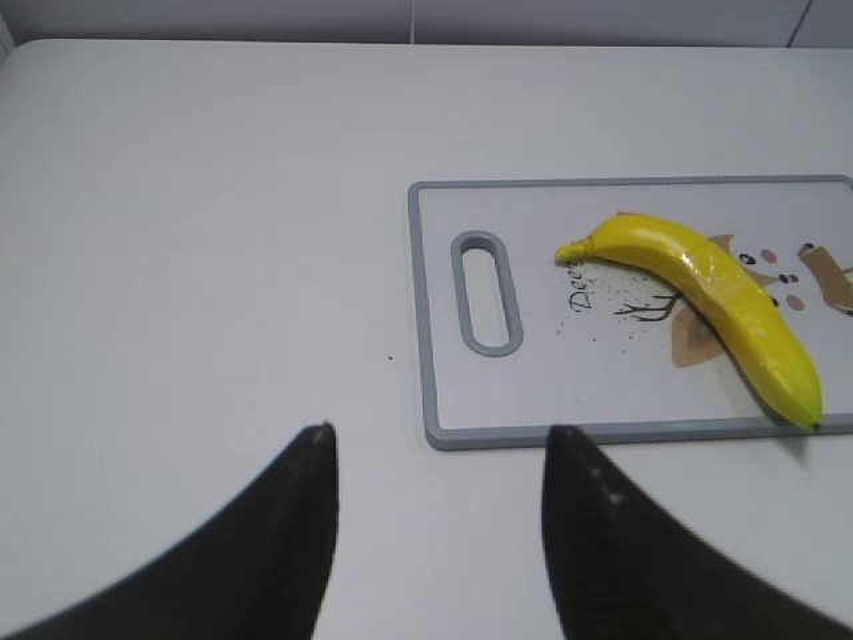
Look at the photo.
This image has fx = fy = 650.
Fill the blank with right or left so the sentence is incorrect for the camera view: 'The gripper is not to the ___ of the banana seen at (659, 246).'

left

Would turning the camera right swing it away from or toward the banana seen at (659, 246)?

toward

